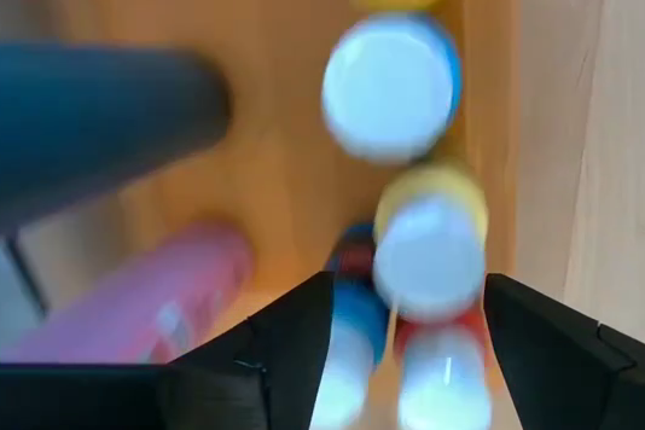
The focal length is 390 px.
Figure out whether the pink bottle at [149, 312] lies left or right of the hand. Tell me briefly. The pink bottle at [149, 312]? left.
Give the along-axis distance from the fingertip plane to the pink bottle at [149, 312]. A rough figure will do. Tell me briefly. That'd be 31 mm.
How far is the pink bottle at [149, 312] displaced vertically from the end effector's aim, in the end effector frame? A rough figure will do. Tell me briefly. 28 mm down in the wrist view.
